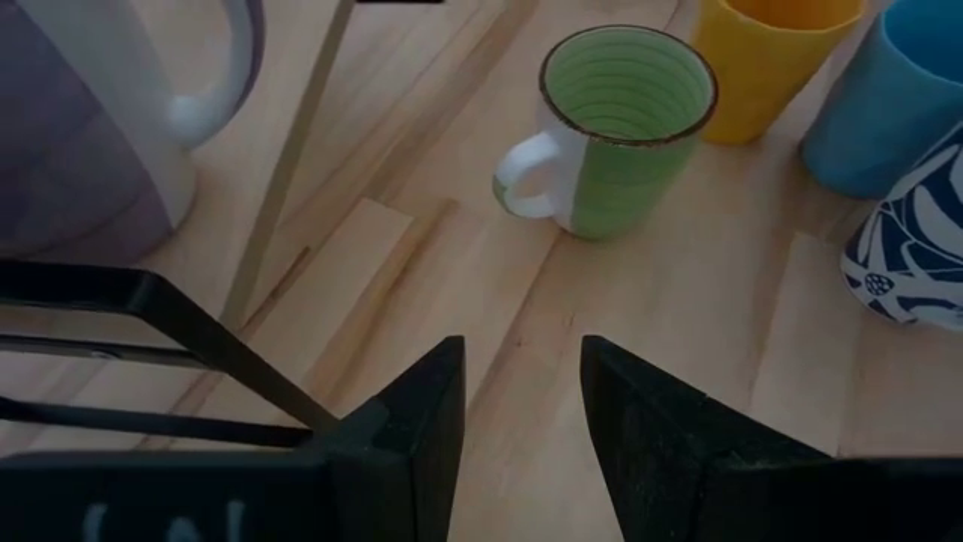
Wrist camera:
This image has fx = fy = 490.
the green mug @ <626, 82> how wide
I need it in m.
About 0.076 m
I need the length of the green mug @ <626, 82>. I need it in m.
About 0.116 m
If you measured straight from the white handle @ <202, 113> to the green mug @ <626, 82> with a ruler, what would you get (m)?
About 0.221 m
